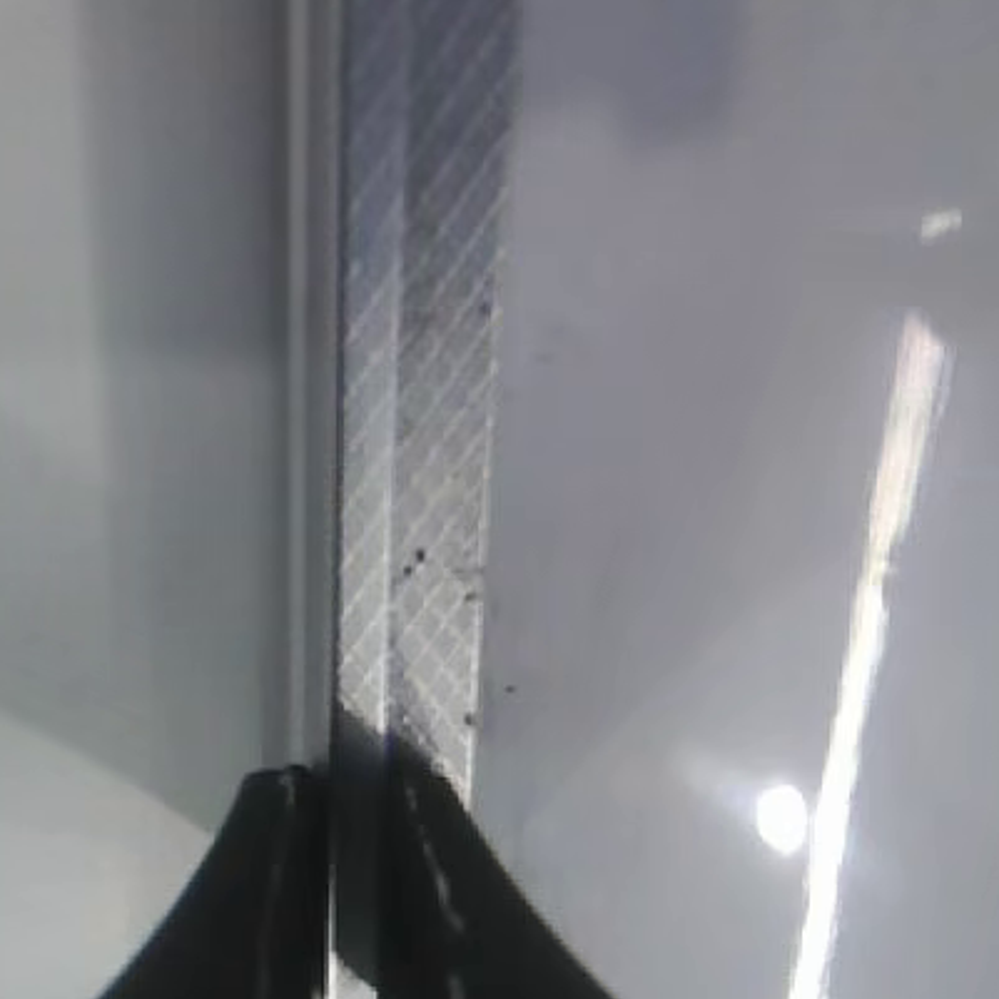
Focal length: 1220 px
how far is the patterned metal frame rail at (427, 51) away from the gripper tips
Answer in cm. 7 centimetres
